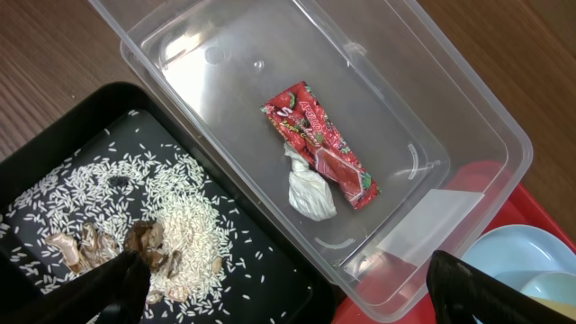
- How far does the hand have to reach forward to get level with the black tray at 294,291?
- That'd be 124 mm.
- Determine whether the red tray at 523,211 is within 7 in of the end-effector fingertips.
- No
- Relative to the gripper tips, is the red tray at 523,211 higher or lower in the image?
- The red tray at 523,211 is higher in the image.
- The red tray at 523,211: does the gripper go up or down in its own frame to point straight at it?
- You'd move down.
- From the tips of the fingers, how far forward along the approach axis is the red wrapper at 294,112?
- Still 202 mm.
